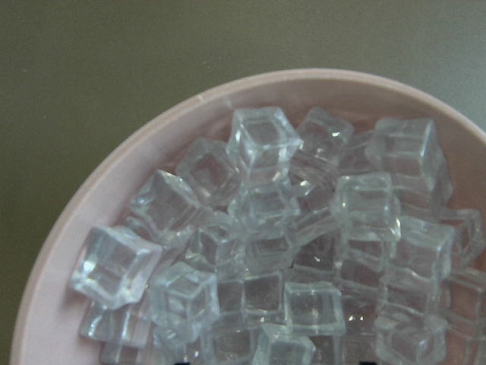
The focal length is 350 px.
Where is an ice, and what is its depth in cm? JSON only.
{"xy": [115, 268], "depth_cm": 12.5}
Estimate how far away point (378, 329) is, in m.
0.17
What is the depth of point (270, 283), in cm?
16.2
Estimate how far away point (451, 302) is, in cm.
16.4
